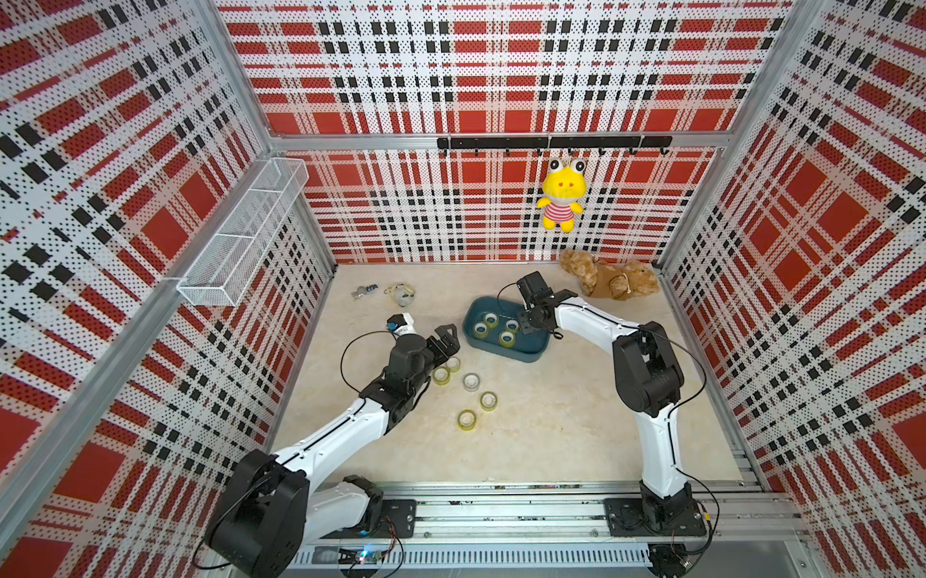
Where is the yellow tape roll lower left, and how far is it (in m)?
(466, 420), 0.890 m
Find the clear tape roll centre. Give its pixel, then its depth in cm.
(471, 381), 95.3 cm
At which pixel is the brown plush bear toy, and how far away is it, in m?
(596, 280), 1.079 m
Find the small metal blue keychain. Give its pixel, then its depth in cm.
(361, 291), 114.5 cm
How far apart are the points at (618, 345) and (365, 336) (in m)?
0.490
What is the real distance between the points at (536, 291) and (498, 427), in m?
0.356
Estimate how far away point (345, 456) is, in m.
0.519
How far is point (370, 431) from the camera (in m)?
0.561
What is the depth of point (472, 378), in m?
0.955
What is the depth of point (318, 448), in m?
0.479
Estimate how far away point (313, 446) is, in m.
0.478
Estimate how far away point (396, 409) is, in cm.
61.7
